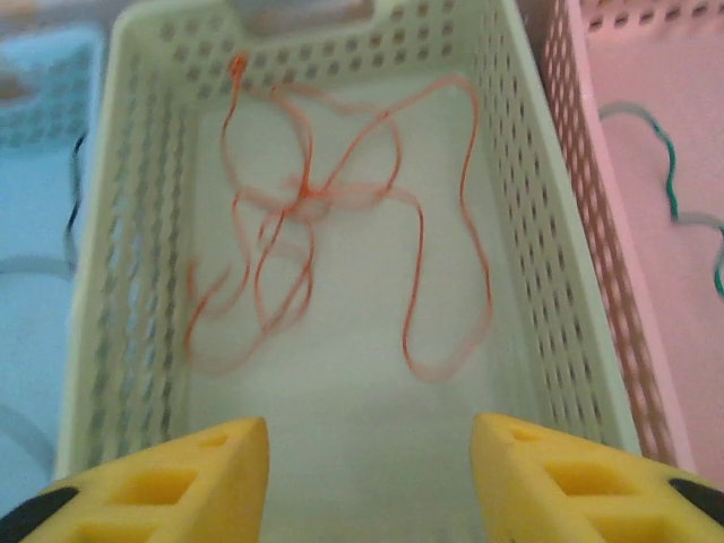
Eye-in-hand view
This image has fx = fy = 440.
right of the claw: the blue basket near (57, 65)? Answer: no
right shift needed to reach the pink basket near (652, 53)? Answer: yes
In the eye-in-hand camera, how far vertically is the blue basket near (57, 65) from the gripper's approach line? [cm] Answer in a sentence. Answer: In the gripper frame, the vertical correction needed to align with the blue basket near (57, 65) is 6.7 centimeters up.
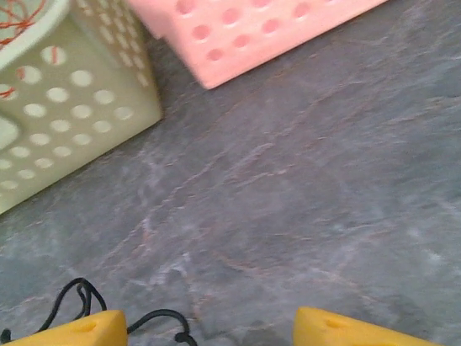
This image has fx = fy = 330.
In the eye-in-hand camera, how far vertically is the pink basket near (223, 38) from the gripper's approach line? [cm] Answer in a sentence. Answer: In the gripper frame, the vertical correction needed to align with the pink basket is 7.3 centimeters up.
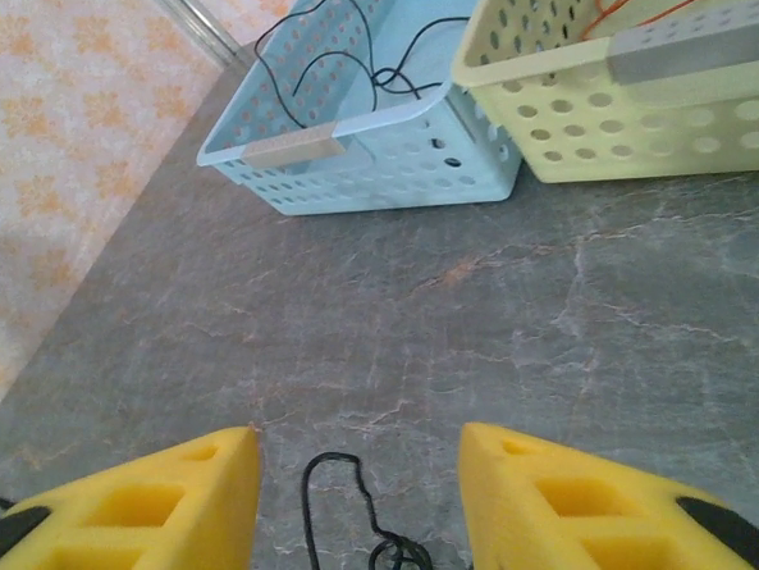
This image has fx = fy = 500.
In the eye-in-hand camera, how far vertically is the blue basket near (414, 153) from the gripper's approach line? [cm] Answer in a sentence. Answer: In the gripper frame, the vertical correction needed to align with the blue basket is 1.0 centimeters up.
